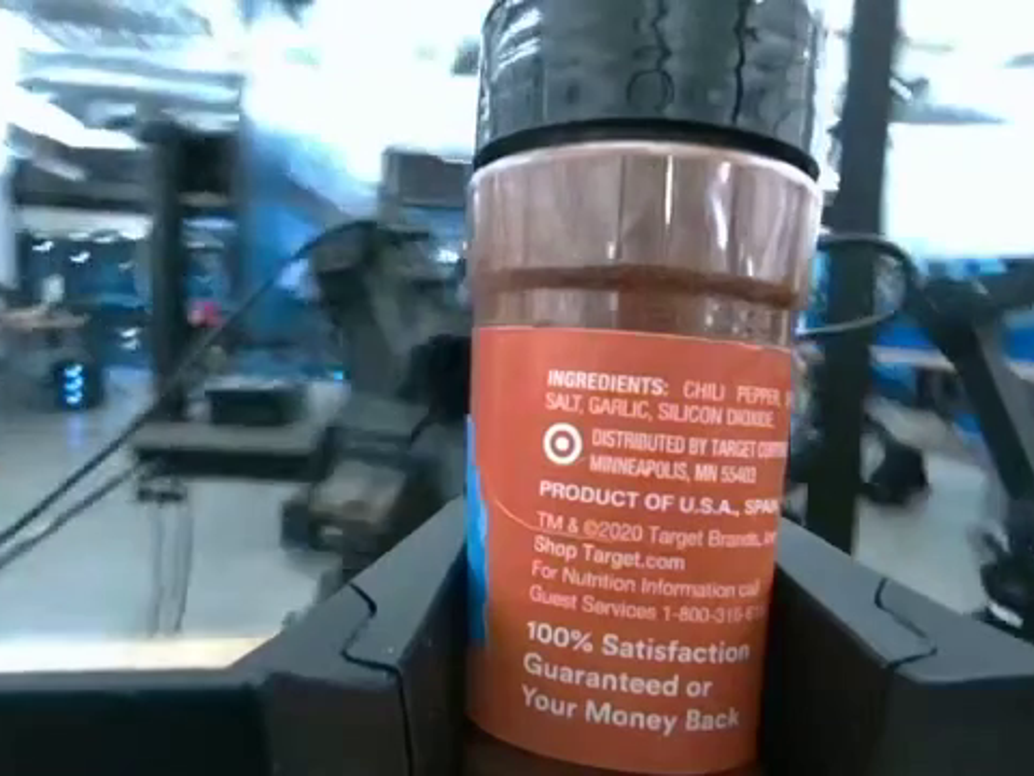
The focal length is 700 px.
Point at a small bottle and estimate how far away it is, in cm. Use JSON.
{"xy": [647, 192], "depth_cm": 7.1}
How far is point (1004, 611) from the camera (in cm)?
65.6
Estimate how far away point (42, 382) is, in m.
4.801
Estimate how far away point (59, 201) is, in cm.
464.5
